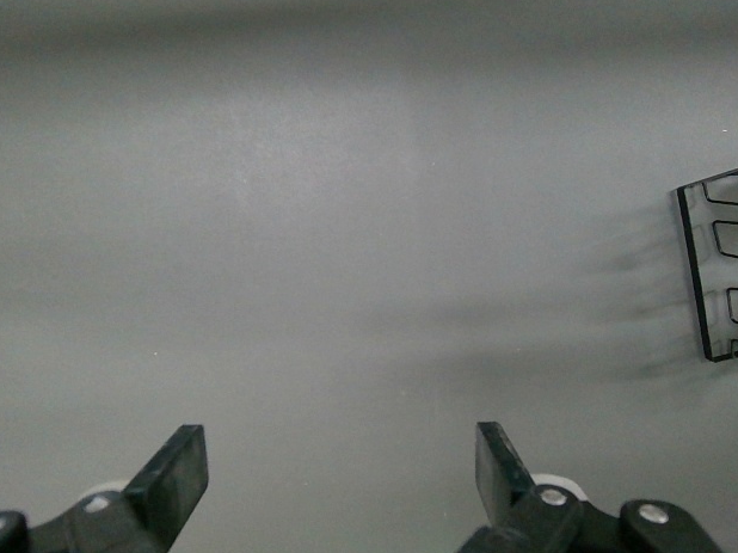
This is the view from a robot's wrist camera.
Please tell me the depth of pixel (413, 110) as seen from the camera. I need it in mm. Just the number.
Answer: 549
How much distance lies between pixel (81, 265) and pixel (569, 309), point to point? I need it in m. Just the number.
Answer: 0.617
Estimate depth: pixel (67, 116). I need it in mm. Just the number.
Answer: 558
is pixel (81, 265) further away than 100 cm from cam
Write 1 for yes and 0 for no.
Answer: 0
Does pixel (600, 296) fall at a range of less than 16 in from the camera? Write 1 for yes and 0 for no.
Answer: 0
